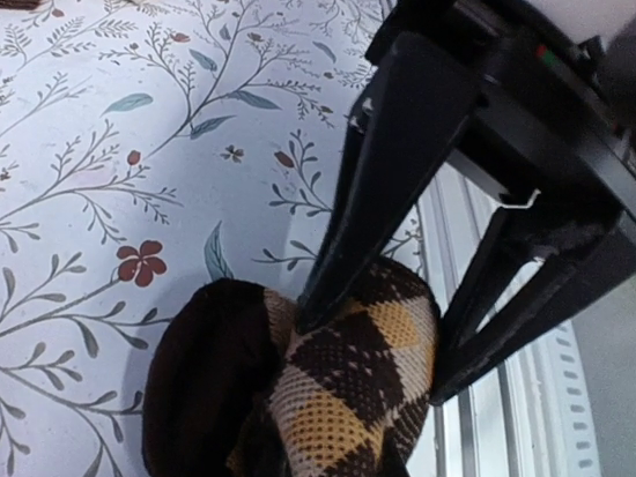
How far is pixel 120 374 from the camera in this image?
0.101m

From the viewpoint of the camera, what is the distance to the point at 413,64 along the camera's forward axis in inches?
2.93

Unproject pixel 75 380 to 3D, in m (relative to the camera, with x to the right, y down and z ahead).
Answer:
(-0.070, 0.040, 0.094)

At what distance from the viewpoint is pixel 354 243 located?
9.0cm

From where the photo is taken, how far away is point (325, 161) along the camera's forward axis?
198 millimetres

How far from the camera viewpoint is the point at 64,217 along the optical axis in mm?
118

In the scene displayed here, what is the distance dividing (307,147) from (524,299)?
0.135 meters

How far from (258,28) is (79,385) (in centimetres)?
24.9

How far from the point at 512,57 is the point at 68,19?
0.231m

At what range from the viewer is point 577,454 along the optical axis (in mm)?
160

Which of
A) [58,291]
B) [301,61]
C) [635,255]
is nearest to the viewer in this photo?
[635,255]

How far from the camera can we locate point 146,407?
3.41 inches

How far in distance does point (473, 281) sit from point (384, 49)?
0.269ft

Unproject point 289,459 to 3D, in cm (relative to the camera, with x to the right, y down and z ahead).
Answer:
(-0.6, 4.3, 6.8)

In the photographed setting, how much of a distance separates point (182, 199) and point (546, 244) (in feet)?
0.416

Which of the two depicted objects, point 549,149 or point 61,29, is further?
point 61,29

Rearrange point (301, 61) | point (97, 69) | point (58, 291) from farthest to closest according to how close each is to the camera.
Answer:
point (301, 61) > point (97, 69) > point (58, 291)

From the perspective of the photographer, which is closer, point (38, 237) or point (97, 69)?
point (38, 237)

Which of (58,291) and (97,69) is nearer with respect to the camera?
(58,291)

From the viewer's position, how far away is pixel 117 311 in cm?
11.1

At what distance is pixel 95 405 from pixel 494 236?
0.448 ft

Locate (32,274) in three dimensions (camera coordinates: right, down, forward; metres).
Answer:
(-0.091, 0.011, 0.103)

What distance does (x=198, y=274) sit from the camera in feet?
0.432
